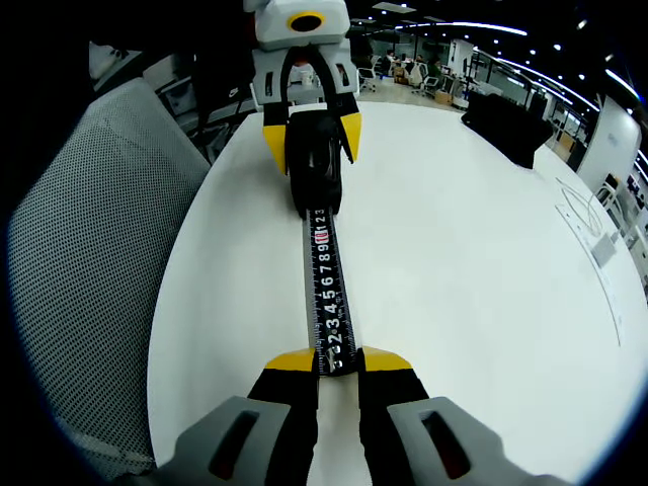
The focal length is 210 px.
From the look of it, the surface at x=447, y=233 is 184 millimetres from the camera.
The surface at x=264, y=328 lies at roughly 135 millimetres from the camera.
The surface at x=437, y=313 and the surface at x=264, y=328 sit about 123 millimetres from each other.
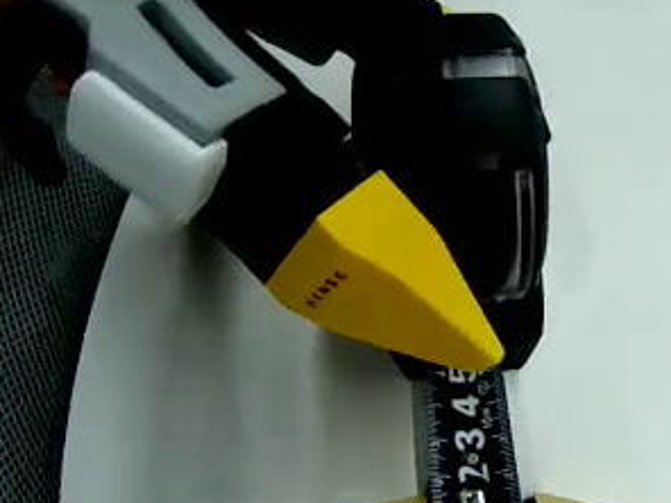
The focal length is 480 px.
From the look of it, the surface at x=245, y=347 is 166 millimetres from the camera.
The surface at x=146, y=87 lies at roughly 81 millimetres from the camera.
The surface at x=146, y=87 and the surface at x=531, y=234 sit about 83 millimetres from each other.
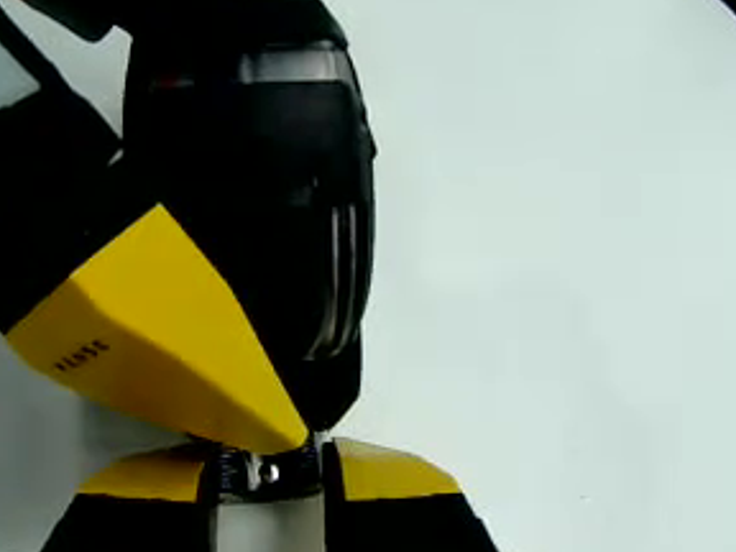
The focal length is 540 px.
From the look of it, the surface at x=586, y=499 is 137 millimetres from the camera.
The surface at x=190, y=244 lies at roughly 77 millimetres from the camera.
The surface at x=328, y=318 and the surface at x=586, y=499 sit about 102 millimetres from each other.
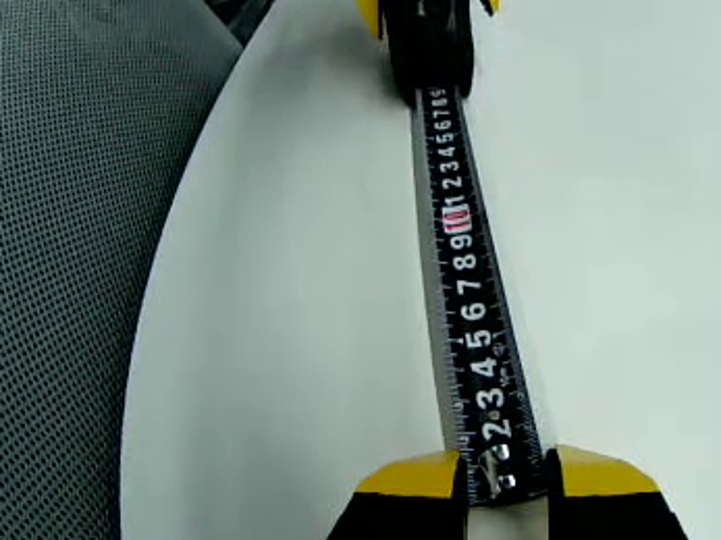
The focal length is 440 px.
From the look of it, the surface at x=312, y=146 is 232 millimetres from the camera.
The surface at x=366, y=322 lies at roughly 164 millimetres from the camera.
The surface at x=555, y=46 and the surface at x=223, y=104 sit about 230 millimetres from each other.
